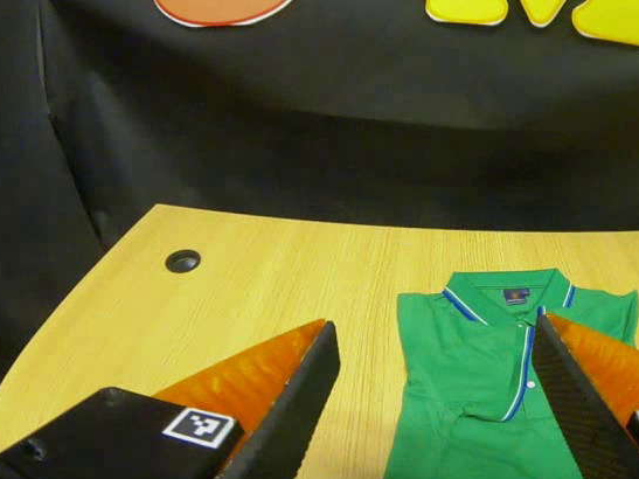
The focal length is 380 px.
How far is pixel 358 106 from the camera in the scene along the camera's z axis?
40.4cm

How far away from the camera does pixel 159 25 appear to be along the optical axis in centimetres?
40.8

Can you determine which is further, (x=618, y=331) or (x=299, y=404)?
(x=618, y=331)

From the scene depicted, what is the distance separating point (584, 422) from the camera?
73mm

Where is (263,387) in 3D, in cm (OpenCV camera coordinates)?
(-2.0, 5.0, 10.4)

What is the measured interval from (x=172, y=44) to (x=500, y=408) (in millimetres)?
606

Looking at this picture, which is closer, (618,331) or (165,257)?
(618,331)

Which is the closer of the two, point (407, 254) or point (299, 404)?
point (299, 404)

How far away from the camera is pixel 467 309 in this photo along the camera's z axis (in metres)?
0.39

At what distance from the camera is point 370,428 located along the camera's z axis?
310 millimetres

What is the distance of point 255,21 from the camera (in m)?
0.37

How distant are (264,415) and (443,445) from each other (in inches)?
10.29

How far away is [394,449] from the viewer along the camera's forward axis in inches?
11.23

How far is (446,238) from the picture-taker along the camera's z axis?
1.658 ft

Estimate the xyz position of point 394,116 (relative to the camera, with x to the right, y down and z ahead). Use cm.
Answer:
(8.1, -15.9, 39.9)

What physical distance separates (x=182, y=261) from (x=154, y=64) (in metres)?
0.31

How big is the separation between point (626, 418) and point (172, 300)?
1.649ft

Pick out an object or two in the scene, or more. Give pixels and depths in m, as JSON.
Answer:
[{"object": "green polo shirt", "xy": [473, 446], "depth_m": 0.262}, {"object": "wooden table", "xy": [251, 283], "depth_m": 0.495}]
